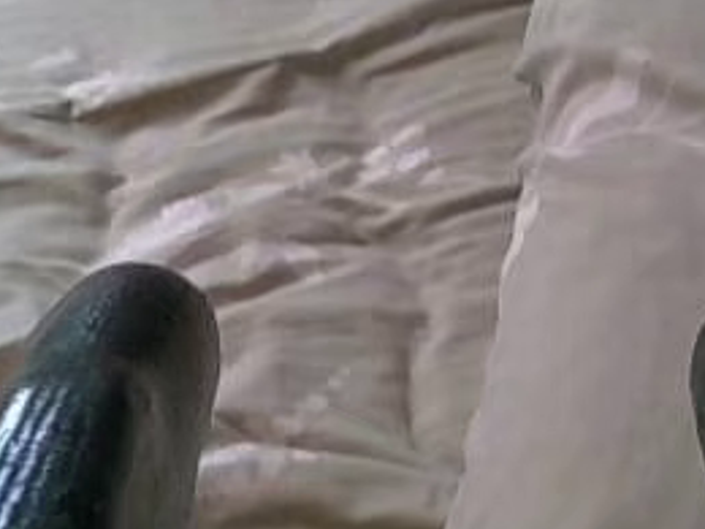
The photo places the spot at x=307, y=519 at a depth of 42.9 cm.
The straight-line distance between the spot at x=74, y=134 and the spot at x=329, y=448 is 28.5 cm.
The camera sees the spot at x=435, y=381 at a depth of 47.9 cm.
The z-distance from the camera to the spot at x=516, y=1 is 67.1 cm.
